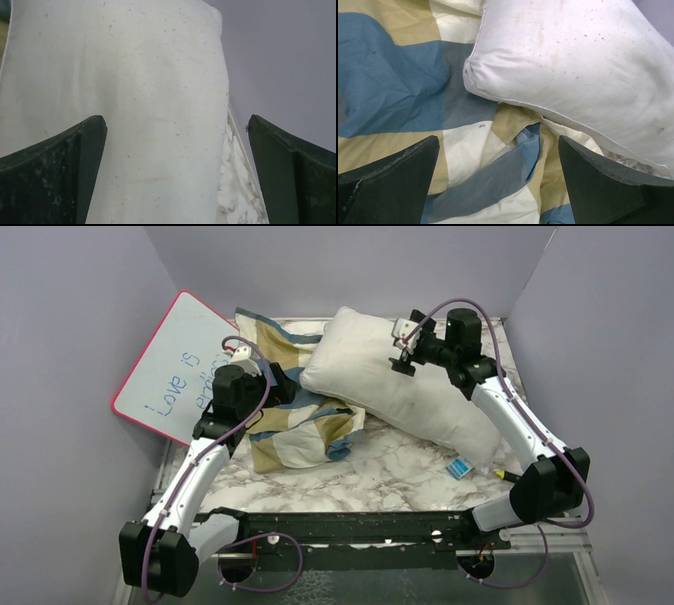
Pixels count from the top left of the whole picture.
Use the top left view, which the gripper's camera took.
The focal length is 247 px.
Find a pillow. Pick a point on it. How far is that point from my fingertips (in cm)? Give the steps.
Where the fingertips would meet: at (176, 120), depth: about 14.9 cm
Pillow: at (113, 99), depth: about 23.5 cm
Forward = object depth - fingertip depth = 23.5 - 14.9 = 8.6 cm
Right of the fingertips: about -6.3 cm
Down from the fingertips: about -0.9 cm
Straight-line distance = sqrt(forward^2 + right^2 + down^2) = sqrt(8.6^2 + (-6.3)^2 + (-0.9)^2) = 10.7 cm
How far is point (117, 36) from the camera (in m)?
0.242
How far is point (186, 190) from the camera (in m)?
0.252
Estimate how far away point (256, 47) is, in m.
0.510
